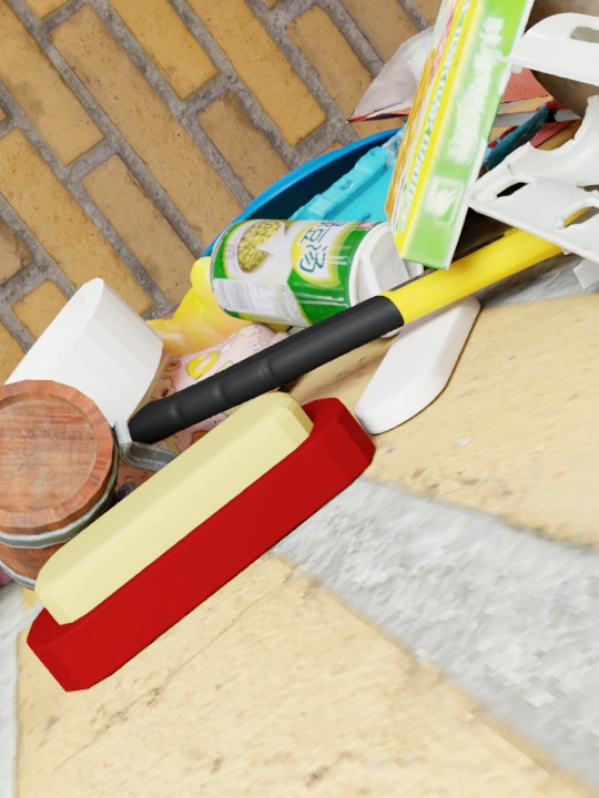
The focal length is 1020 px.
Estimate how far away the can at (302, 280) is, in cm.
62.7
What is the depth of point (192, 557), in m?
0.427
